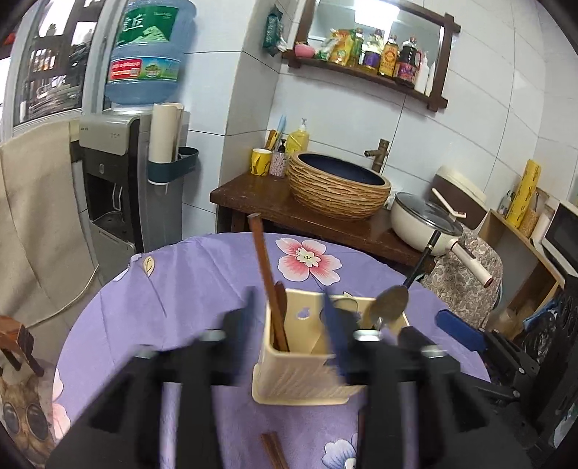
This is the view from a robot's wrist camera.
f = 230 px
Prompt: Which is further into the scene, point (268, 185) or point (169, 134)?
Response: Point (268, 185)

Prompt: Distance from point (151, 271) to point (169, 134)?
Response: 0.372 m

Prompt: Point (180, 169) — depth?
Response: 0.610 m

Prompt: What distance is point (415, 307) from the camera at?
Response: 0.424 m

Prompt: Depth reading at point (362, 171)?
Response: 0.895 m

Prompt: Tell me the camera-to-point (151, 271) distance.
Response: 0.359 m

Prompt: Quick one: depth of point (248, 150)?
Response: 0.902 m

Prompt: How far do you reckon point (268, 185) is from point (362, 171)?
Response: 0.395 m

